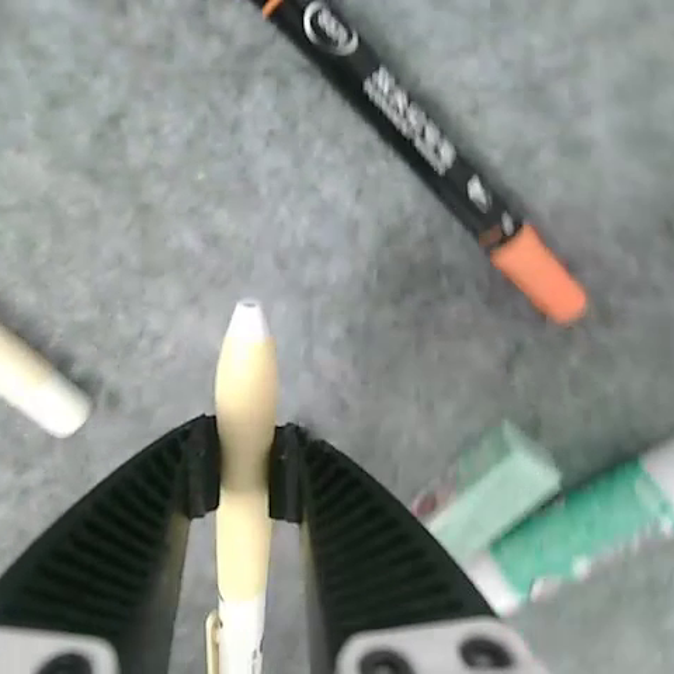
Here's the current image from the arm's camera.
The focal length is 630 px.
Side to side, the width of the orange cap at (541,275) is about 1.0 cm.
When the orange cap at (541,275) and the green-and-white tube at (593,513) are compared by camera distance, the farther is the green-and-white tube.
The camera is separated from the cream pen at (245,393) by 11.7 cm.
